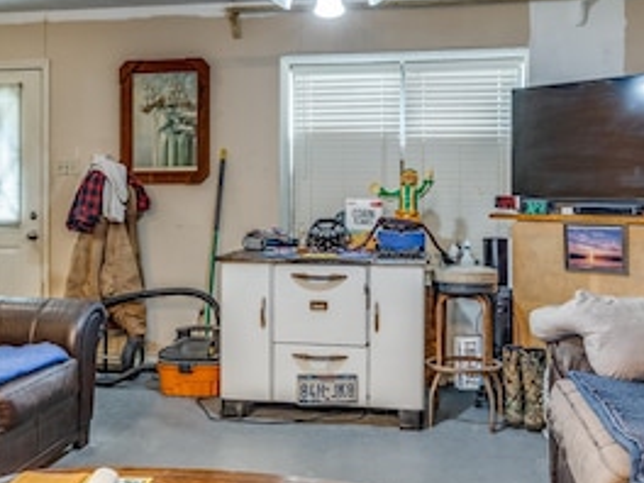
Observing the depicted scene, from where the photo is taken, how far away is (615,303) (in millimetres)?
2963

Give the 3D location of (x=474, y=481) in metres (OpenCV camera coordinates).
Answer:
(0.62, 0.99, 3.20)

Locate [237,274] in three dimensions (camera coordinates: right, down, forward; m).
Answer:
(-0.47, 0.18, 4.13)

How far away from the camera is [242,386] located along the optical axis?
411 centimetres

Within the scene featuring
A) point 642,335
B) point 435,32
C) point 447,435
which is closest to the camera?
point 642,335

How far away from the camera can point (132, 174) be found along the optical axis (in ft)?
16.6

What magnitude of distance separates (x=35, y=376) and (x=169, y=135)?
2.37m

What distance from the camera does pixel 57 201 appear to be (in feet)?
17.0

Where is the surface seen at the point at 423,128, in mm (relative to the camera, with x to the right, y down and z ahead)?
(644, -741, 4823)

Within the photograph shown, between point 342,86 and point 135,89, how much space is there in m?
1.43

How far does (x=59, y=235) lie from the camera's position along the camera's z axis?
519cm

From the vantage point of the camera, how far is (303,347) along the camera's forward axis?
13.3 ft

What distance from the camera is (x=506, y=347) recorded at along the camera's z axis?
4.05m

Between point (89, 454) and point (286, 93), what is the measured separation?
261 cm

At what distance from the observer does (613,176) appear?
3.91 meters

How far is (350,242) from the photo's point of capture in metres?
4.47

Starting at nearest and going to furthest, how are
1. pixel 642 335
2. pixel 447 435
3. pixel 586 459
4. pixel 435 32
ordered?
pixel 586 459
pixel 642 335
pixel 447 435
pixel 435 32

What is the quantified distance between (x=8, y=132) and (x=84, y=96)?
25.3 inches

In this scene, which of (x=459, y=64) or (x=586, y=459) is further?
(x=459, y=64)

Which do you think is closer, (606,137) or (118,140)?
(606,137)

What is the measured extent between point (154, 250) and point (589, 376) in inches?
125

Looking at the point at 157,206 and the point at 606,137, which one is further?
the point at 157,206

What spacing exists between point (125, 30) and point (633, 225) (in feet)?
11.4
